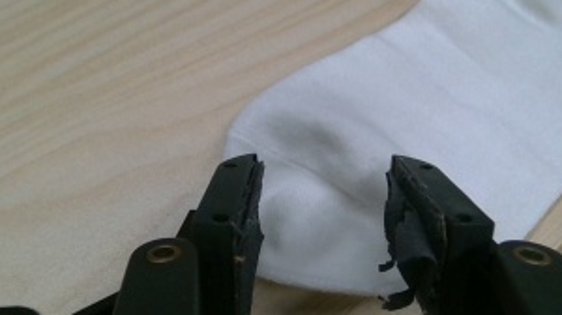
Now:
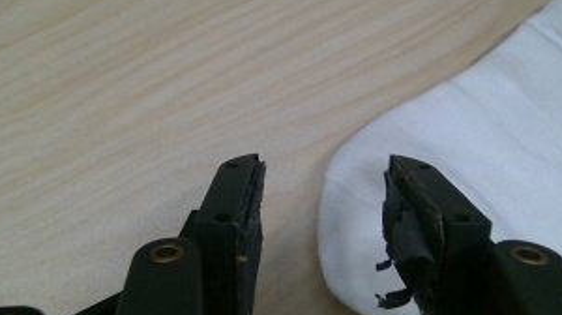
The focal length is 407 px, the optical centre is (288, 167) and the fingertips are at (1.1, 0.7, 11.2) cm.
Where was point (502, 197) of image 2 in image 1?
[427, 150]
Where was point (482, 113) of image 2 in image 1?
[408, 65]
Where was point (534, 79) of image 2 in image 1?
[465, 28]
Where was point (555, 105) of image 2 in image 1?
[486, 54]
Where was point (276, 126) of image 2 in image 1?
[204, 82]
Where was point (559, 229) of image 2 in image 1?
[487, 179]
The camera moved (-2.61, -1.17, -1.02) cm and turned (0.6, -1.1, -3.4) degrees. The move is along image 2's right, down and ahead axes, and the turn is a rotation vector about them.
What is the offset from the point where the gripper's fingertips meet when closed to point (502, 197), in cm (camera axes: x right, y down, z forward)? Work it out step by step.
Same point in image 1: (427, 150)
Lens distortion: small
With the camera's turn undone = (427, 150) rotated by (-0.6, 1.1, 3.4) degrees = (436, 163)
Parallax in x = 436 - 502 = -66 px
Pixels from centre = 436 - 288 = 148 px
Depth = (focal length · move right - pixels from centre · move ahead) / parallax = (407 · (-2.61) - 148 · (-1.02)) / (-66) = (-1062.27 - (-150.96)) / (-66) = -911.31 / (-66) = 13.8 cm
Right of the camera = (x - centre x) · depth / focal length = (502 - 288) · 13.8 / 407 = 7.3 cm
Down from the camera = (y - centre y) · depth / focal length = (197 - 167) · 13.8 / 407 = 1.0 cm
Offset = (right, down, depth) - fingertips = (7.3, 1.0, 13.8) - (1.1, 0.7, 11.2) = (6.2, 0.3, 2.6) cm
Between the fingers? no
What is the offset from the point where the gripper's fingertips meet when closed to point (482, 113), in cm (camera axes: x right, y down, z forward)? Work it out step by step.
Same point in image 1: (408, 65)
Lens distortion: small
With the camera's turn undone = (408, 65) rotated by (-0.6, 1.1, 3.4) degrees = (422, 76)
Parallax in x = 422 - 482 = -60 px
Pixels from centre = 422 - 288 = 134 px
Depth = (focal length · move right - pixels from centre · move ahead) / parallax = (407 · (-2.61) - 134 · (-1.02)) / (-60) = (-1062.27 - (-136.68)) / (-60) = -925.59 / (-60) = 15.4 cm
Right of the camera = (x - centre x) · depth / focal length = (482 - 288) · 15.4 / 407 = 7.3 cm
Down from the camera = (y - centre y) · depth / focal length = (113 - 167) · 15.4 / 407 = -2.0 cm
Offset = (right, down, depth) - fingertips = (7.3, -2.0, 15.4) - (1.1, 0.7, 11.2) = (6.2, -2.7, 4.2) cm
Between the fingers? no
